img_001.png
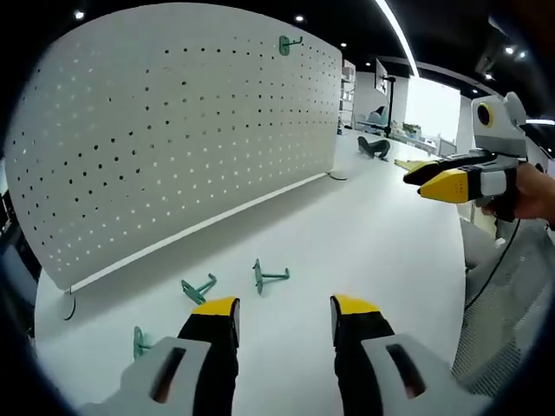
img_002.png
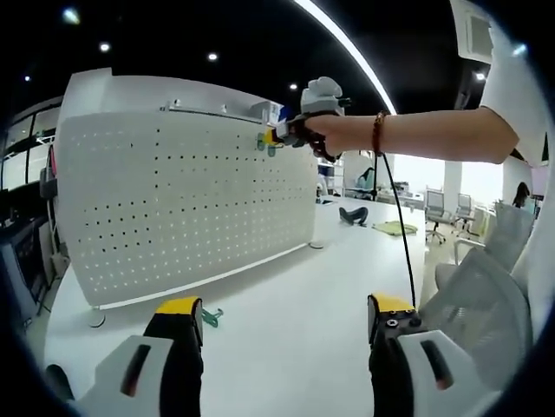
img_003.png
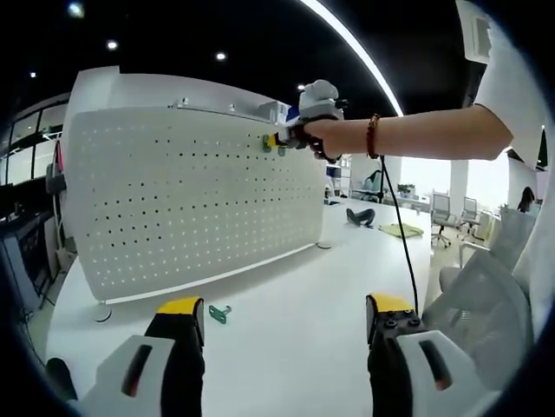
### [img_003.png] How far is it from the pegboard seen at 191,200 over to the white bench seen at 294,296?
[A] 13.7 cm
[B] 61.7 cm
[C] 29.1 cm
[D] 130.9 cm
[C]

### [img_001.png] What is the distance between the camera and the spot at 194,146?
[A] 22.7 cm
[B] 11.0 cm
[A]

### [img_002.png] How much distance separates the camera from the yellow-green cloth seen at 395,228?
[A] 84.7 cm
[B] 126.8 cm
[A]

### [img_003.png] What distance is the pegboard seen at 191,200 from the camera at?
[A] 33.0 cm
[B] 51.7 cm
[A]

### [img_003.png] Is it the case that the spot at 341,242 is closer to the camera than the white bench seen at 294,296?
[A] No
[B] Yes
[A]

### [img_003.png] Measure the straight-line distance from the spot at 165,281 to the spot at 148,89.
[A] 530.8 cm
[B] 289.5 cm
[B]

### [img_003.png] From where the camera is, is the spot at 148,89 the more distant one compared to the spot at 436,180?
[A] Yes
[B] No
[B]

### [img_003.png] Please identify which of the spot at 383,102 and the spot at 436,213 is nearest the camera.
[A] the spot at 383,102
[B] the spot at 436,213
[B]

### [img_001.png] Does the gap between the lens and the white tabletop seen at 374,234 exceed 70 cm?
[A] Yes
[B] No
[B]

